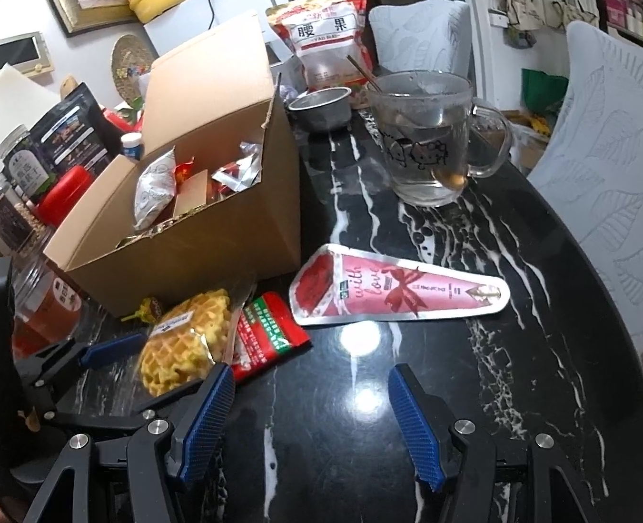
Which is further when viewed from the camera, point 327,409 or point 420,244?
point 420,244

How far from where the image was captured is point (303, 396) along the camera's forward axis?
0.17 meters

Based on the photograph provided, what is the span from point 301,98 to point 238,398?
443mm

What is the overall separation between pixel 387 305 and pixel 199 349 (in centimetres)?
12.6

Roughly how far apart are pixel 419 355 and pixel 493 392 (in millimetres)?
53

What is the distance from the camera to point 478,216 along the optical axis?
23.1 centimetres

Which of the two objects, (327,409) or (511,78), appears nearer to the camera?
(327,409)

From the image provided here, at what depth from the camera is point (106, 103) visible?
0.62 m

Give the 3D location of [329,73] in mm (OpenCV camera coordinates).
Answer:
(16, -316, 419)

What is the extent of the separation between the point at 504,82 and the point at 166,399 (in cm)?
230.3

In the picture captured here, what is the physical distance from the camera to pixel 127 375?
218 mm

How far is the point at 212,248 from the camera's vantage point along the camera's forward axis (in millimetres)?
209

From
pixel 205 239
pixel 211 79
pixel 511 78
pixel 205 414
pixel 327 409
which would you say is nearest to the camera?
pixel 205 414

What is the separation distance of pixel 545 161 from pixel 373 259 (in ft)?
1.74

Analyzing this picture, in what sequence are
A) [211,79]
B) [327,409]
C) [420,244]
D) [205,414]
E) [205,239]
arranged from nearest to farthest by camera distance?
[205,414] < [327,409] < [205,239] < [420,244] < [211,79]

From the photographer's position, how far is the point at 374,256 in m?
0.22

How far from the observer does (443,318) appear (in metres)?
0.18

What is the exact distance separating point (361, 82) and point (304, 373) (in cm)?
45.7

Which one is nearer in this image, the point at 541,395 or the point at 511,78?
the point at 541,395

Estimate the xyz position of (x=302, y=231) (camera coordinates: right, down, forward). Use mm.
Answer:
(-18, -29, 277)

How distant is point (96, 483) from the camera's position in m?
0.04

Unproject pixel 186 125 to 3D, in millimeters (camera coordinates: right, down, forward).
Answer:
(-192, -201, 362)

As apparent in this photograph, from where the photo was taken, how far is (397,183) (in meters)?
0.26
